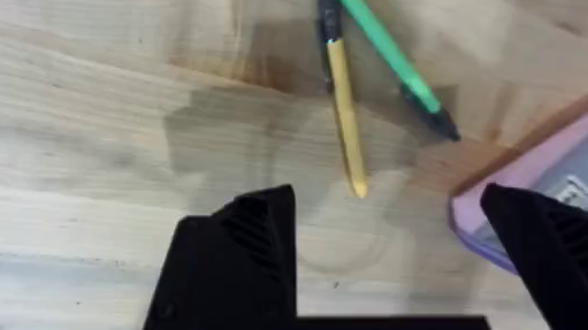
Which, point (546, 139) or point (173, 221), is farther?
point (546, 139)

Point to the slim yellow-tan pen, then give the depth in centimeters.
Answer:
[343, 113], 26.5 centimeters

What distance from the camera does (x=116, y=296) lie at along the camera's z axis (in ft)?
0.947

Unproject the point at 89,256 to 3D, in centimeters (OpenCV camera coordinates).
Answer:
(-13.2, 5.9, 26.9)

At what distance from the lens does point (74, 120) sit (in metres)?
0.230

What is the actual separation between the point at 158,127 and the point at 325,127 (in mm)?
103

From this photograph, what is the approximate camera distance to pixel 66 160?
0.782 feet

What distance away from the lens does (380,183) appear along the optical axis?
303 millimetres

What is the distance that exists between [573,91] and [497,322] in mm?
240

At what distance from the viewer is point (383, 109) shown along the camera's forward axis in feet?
0.908

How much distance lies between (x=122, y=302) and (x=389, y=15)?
0.260 meters

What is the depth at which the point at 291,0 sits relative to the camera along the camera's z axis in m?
0.232

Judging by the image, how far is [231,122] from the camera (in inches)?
10.00

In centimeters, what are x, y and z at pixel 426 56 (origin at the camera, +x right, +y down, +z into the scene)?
(8.4, -6.9, 26.8)

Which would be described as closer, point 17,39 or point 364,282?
point 17,39

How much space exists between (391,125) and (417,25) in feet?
0.213

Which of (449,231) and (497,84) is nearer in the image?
(497,84)

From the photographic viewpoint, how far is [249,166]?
0.270 meters
